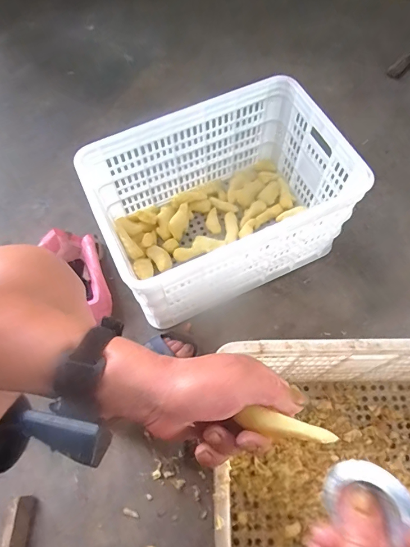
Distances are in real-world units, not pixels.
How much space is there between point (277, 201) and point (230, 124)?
225 mm

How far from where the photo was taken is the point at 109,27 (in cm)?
111.9

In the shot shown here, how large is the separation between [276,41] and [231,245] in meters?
0.85

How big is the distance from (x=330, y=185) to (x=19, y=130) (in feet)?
2.67

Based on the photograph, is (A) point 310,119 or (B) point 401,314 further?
(B) point 401,314

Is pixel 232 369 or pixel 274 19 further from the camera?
pixel 274 19

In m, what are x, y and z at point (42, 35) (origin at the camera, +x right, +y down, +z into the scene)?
(-0.462, -0.679, 1.058)

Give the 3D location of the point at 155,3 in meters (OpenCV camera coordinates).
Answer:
(-0.155, -0.854, 1.171)

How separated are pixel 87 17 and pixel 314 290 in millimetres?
1030

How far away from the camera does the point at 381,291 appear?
0.89 metres

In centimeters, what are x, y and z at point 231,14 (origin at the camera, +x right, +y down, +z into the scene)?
(8.2, -81.5, 116.9)

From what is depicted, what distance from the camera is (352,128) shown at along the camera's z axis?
104.2 centimetres

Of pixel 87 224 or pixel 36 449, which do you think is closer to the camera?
pixel 36 449

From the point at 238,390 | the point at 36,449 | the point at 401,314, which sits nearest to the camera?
the point at 238,390

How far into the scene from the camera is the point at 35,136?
996 mm

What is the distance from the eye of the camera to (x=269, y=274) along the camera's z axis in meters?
0.88

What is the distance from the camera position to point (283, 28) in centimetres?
121.4

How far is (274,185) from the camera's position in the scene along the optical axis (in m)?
0.95

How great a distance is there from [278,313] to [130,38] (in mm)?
961

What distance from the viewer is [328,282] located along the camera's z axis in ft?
2.96

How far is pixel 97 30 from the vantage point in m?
1.11

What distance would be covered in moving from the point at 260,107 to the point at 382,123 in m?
0.44

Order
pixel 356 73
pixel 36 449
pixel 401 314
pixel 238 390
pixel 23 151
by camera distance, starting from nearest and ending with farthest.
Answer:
1. pixel 238 390
2. pixel 36 449
3. pixel 401 314
4. pixel 23 151
5. pixel 356 73
